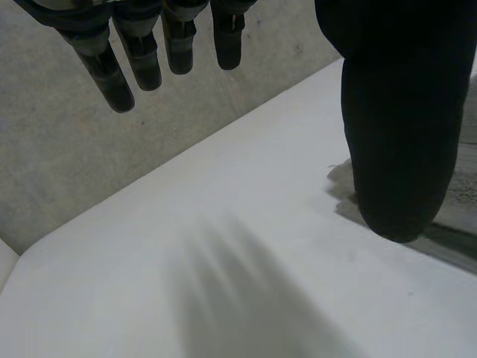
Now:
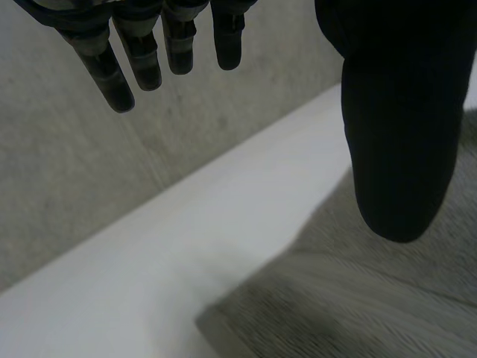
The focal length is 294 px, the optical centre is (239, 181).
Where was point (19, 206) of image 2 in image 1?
[121, 122]
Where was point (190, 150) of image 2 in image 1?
[266, 77]
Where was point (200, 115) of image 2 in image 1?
[277, 42]
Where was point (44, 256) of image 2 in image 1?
[141, 168]
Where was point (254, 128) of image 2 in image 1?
[328, 58]
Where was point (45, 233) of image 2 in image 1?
[141, 148]
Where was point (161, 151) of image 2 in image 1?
[239, 78]
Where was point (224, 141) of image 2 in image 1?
[298, 70]
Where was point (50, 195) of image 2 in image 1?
[145, 114]
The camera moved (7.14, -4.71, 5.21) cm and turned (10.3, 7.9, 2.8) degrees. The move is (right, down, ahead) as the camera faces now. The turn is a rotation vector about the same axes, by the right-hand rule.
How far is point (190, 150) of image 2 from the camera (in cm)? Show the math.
Same point in image 1: (266, 77)
Lens distortion: small
Corrected for the turn = (266, 77) rotated by (-10.3, -7.9, -2.8) degrees = (221, 134)
Disparity in x = 221 − 190 = 31 px
Pixels from centre = 221 − 239 = -18 px
Depth = (focal length × move right − pixels from centre × move ahead) / disparity = (294 × 7.14 − (-18) × 5.21) / 31 = (2099.16 − (-93.78)) / 31 = 2192.94 / 31 = 70.7 cm
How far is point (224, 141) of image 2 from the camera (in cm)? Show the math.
Same point in image 1: (298, 70)
Lens distortion: small
Corrected for the turn = (298, 70) rotated by (-10.3, -7.9, -2.8) degrees = (251, 127)
Disparity in x = 251 − 224 = 27 px
Pixels from centre = 251 − 239 = 12 px
Depth = (focal length × move right − pixels from centre × move ahead) / disparity = (294 × 7.14 − 12 × 5.21) / 27 = (2099.16 − 62.52) / 27 = 2036.64 / 27 = 75.4 cm
